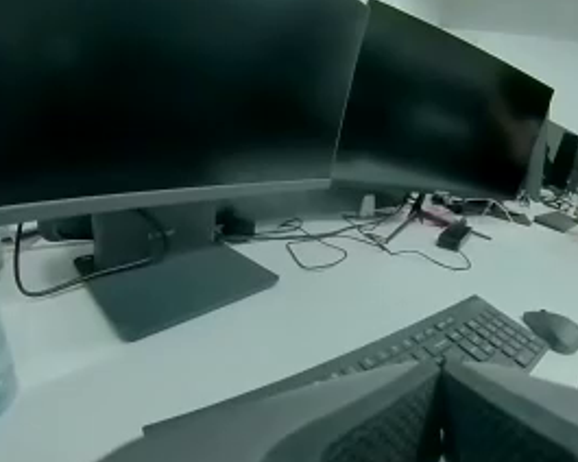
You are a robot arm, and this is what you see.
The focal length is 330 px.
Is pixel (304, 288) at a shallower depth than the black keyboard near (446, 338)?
No
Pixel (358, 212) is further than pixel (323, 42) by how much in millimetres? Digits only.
364
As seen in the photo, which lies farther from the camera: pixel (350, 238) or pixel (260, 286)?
pixel (350, 238)
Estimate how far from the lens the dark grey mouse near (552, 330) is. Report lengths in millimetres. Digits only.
339
